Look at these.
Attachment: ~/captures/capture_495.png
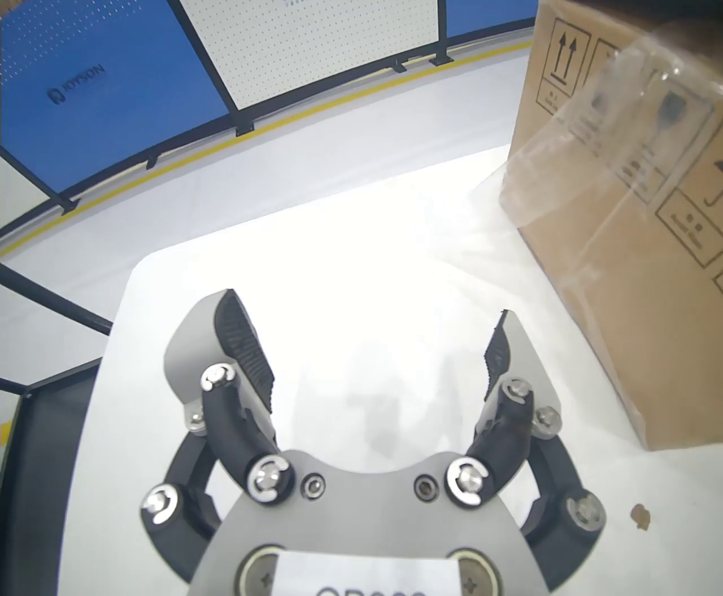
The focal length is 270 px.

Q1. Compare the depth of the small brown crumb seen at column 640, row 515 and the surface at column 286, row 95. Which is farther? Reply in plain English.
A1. The surface at column 286, row 95 is more distant.

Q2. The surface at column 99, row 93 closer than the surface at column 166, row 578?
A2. Nope

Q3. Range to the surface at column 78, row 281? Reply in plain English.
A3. It's roughly 1.356 m from the lens.

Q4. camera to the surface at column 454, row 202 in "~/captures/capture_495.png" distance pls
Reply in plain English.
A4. It's roughly 0.288 m from the lens.

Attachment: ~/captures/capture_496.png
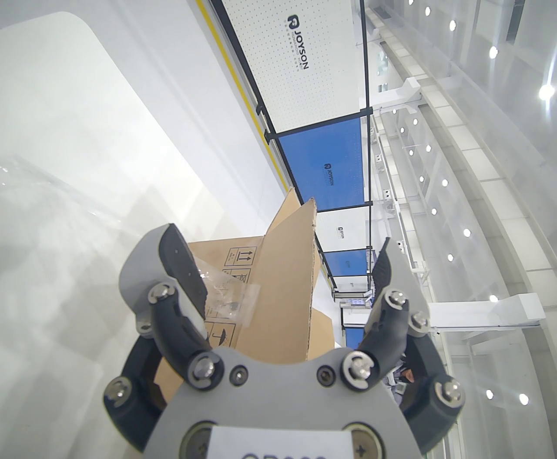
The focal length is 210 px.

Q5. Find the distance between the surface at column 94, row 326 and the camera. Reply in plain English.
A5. It's 0.232 m away.

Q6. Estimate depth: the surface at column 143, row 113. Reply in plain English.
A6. Roughly 0.319 m from the viewpoint.

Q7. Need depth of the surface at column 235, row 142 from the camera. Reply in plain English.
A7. 1.756 m from the camera.

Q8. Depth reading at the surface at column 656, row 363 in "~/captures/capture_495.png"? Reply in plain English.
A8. That's 0.130 m.

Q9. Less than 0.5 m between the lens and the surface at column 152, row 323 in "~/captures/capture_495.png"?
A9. Yep

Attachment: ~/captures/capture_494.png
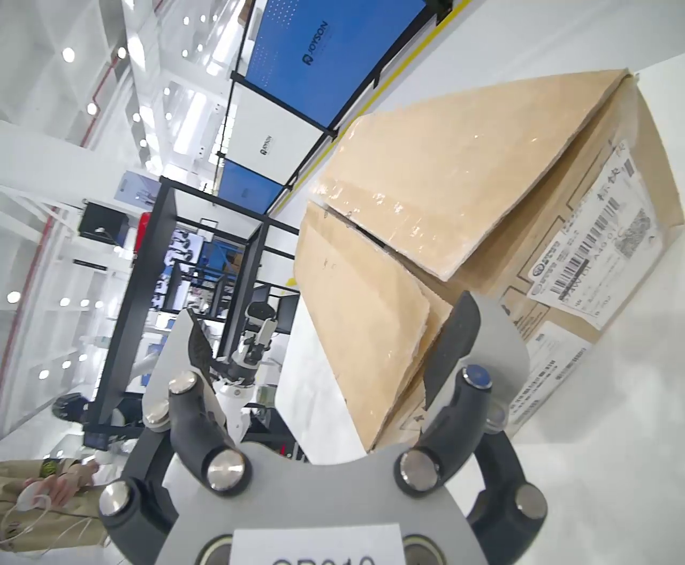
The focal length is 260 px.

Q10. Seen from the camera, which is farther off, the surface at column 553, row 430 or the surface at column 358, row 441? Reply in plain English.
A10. Probably the surface at column 358, row 441.

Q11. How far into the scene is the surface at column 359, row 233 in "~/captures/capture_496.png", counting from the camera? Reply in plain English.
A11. It's roughly 3.864 m from the lens.

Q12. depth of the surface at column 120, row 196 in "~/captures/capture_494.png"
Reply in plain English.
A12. Close to 3.408 m.

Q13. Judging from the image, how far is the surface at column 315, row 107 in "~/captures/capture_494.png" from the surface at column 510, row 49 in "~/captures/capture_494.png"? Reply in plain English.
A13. Approximately 1.912 m.

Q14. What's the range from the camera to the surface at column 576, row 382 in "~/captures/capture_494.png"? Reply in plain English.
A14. Close to 0.210 m.

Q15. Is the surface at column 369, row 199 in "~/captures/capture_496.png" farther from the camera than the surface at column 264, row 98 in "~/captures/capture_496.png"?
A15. Yep

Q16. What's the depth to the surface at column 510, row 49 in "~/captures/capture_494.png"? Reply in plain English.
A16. Somewhere near 1.063 m.

